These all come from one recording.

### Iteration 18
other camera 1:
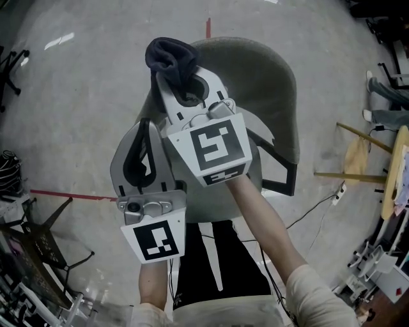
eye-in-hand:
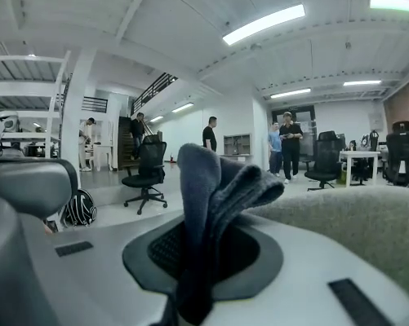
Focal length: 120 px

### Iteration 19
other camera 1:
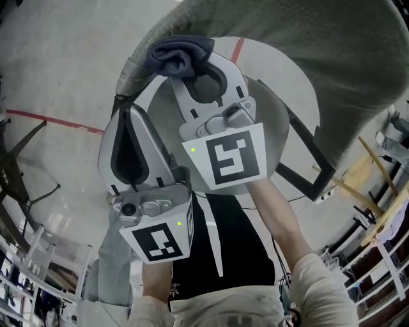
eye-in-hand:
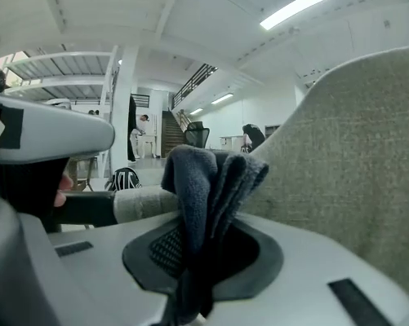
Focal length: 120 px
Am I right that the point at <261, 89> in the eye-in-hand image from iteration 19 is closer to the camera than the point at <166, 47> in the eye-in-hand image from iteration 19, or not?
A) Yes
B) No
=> B)
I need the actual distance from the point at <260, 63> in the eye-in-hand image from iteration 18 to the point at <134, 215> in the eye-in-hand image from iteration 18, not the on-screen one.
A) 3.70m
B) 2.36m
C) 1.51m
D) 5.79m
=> A)
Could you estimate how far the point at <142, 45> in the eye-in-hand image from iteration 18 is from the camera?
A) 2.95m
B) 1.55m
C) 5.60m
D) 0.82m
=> B)
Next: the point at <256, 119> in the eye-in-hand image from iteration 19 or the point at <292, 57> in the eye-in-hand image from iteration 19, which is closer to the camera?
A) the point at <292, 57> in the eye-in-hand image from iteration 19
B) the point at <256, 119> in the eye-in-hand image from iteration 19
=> A)
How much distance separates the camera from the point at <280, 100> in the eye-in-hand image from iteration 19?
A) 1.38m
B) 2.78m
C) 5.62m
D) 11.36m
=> B)
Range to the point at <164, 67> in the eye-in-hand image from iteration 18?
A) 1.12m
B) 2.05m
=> B)
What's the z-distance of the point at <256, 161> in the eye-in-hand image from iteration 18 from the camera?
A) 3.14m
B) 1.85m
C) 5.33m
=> A)
